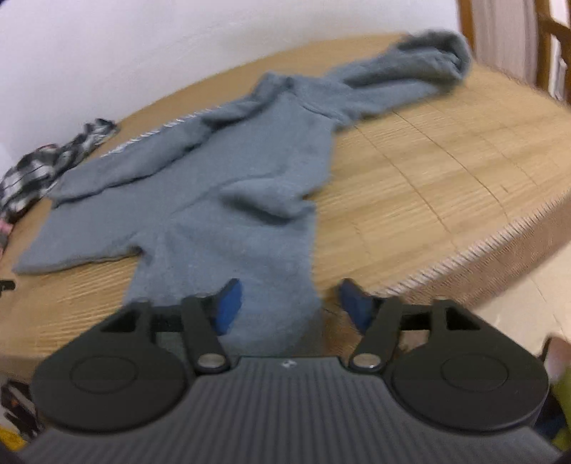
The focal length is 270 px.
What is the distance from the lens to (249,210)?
0.654 feet

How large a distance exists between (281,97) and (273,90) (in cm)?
1.9

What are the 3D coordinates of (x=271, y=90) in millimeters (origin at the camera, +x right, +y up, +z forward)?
(-28, 223, 331)

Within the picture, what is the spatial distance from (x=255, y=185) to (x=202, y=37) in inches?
29.11

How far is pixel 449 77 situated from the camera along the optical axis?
10.19 inches

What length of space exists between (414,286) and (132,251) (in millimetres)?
226

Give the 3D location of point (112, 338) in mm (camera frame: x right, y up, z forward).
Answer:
(-52, -26, 61)

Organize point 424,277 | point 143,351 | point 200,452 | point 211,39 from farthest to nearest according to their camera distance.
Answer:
point 211,39, point 424,277, point 143,351, point 200,452

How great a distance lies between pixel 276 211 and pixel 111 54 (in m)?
0.88

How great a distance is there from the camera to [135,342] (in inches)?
2.42

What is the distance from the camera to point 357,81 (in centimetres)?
29.6

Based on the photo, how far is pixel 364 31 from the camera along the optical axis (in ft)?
2.06

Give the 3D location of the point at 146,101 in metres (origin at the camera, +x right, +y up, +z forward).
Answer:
(-0.470, 0.473, 0.672)

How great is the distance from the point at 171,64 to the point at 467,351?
0.92 m

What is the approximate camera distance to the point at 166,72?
62.7cm

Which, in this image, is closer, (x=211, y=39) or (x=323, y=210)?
(x=323, y=210)

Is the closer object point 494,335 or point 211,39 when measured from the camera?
point 494,335

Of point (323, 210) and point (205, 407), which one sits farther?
point (323, 210)

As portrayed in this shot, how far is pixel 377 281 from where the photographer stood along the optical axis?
5.86 inches

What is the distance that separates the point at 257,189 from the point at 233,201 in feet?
0.08

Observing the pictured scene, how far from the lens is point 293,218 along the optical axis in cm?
18.9

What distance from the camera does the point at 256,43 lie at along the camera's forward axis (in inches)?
24.60

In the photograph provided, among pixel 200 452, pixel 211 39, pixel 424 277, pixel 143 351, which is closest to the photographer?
pixel 200 452
